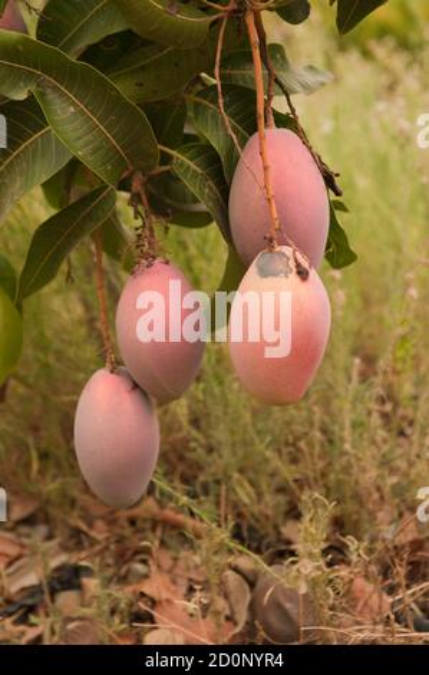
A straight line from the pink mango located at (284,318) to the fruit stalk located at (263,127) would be 14 centimetres long.
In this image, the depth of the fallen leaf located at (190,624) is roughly 173 centimetres.
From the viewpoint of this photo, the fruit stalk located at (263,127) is 118 centimetres away.
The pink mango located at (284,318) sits 117 centimetres from the camera.
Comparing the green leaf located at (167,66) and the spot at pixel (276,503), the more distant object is the spot at pixel (276,503).
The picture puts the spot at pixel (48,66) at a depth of 126 centimetres.
